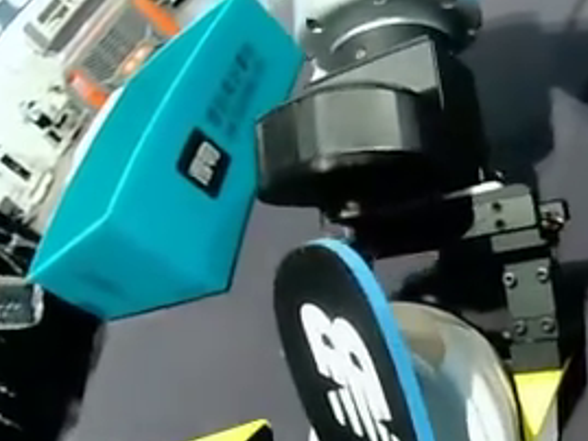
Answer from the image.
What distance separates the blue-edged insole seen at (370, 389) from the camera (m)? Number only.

0.132

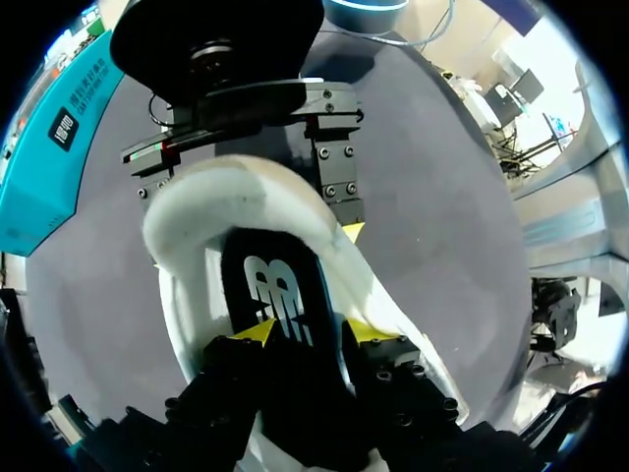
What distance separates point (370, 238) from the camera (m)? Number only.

0.170

